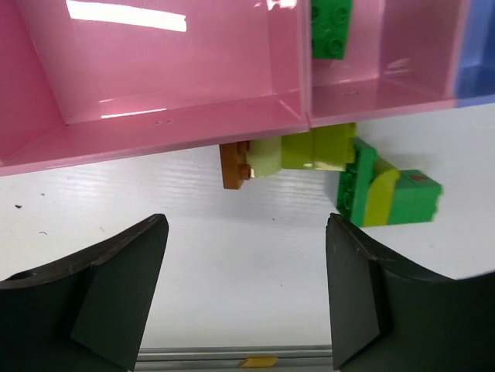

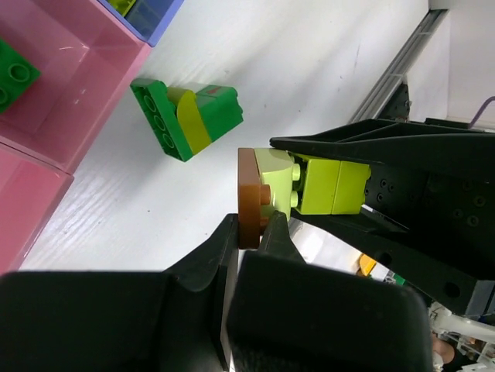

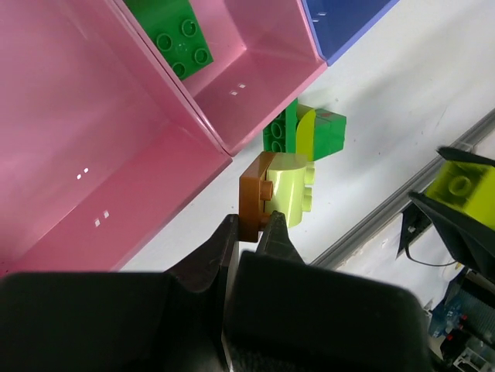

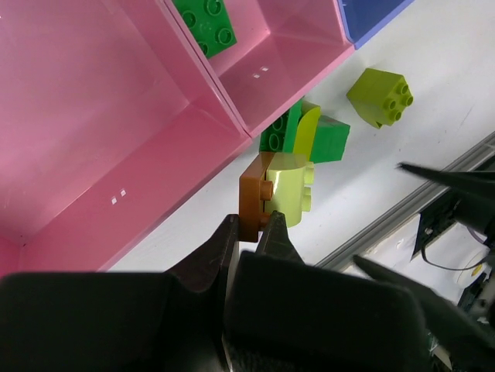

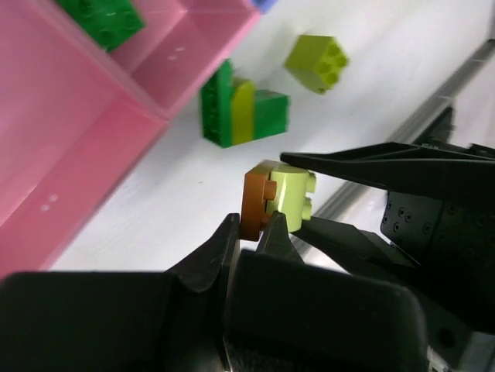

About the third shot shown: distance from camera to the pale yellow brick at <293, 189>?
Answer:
about 15.3 cm
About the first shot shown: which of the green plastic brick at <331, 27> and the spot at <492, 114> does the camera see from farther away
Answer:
the spot at <492, 114>
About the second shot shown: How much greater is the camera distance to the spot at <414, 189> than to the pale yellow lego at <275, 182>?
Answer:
about 2.8 cm
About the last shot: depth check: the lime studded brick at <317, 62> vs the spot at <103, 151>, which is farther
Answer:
the lime studded brick at <317, 62>
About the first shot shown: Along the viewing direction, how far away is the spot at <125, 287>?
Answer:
about 10.4 cm
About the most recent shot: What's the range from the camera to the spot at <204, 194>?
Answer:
about 27.7 cm
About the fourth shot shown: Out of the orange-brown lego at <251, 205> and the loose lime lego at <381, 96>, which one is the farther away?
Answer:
the loose lime lego
